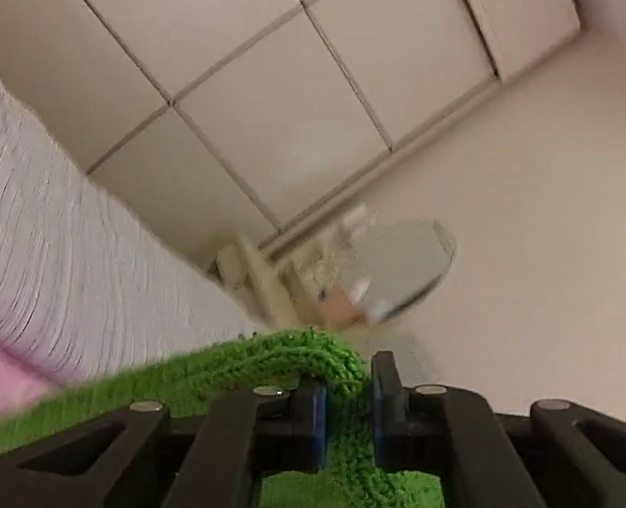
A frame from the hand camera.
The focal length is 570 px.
I want to know how far the point at x=404, y=260 is from the camera. Answer in meters.
Answer:
2.06 metres
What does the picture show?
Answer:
It shows a black gripper grasping a piece of knitted fabric in a room with pale walls and large tiles.
How far back from the lens is the green knitted garment at x=245, y=370 in meters?
Answer:
0.14 metres
Is the spot at pixel x=171, y=129 more than 4 metres from where the picture was taken? Answer yes or no.
Answer:
no
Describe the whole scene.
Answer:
A dark gripper holds a bright green knitted fabric in the foreground, with a whitish textured fabric and a bit of pink at the left. Behind them are a pale wall and a floor or surface of large light tiles, all seen at a tilt. Some blurry items, including a rounded grey shape, are in the background.
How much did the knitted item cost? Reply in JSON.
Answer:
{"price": null, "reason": "The photo doesn't show what it cost."}
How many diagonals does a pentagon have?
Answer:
Five diagonals.
Which object, the spot at pixel x=588, y=449 or the spot at pixel x=255, y=84, has more distance to the camera?
Answer:
the spot at pixel x=255, y=84
